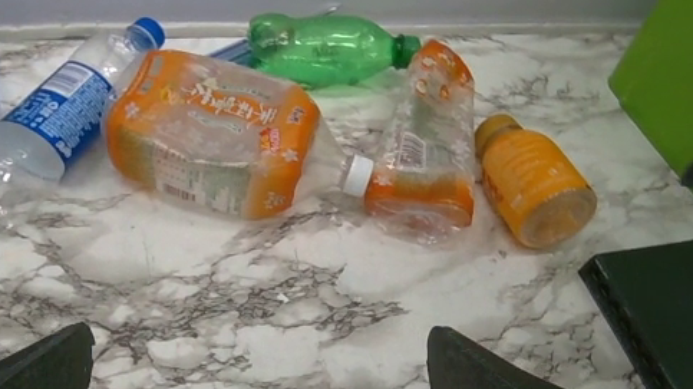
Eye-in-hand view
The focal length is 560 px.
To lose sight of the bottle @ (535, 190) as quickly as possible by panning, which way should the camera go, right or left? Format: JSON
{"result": "left"}
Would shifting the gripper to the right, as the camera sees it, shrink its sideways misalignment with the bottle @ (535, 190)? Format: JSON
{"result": "yes"}
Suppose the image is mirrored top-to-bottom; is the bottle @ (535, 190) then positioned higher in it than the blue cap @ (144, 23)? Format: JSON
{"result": "yes"}
